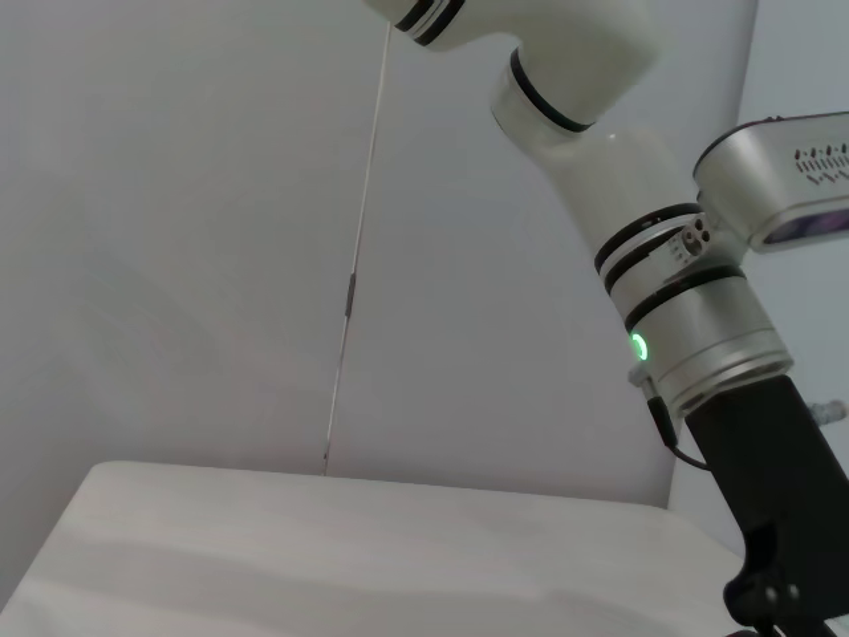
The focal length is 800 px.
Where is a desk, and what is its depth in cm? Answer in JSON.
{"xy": [333, 558], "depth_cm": 60.0}
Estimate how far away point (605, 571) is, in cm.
65.6
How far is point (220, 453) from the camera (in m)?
0.740
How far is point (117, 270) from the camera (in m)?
0.681
